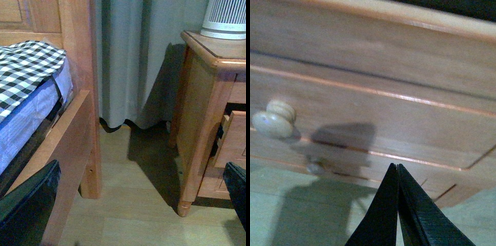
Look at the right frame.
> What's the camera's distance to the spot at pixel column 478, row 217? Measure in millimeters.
Estimated at 417 mm.
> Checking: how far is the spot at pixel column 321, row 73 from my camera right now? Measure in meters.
The camera is 0.115 m from the spot at pixel column 321, row 73.
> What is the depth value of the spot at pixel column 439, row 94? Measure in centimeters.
It's roughly 11.5 cm from the lens.
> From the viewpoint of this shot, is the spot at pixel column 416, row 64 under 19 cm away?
yes
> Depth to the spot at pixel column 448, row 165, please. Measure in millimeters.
181 mm from the camera.
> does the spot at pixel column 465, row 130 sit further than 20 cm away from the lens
no
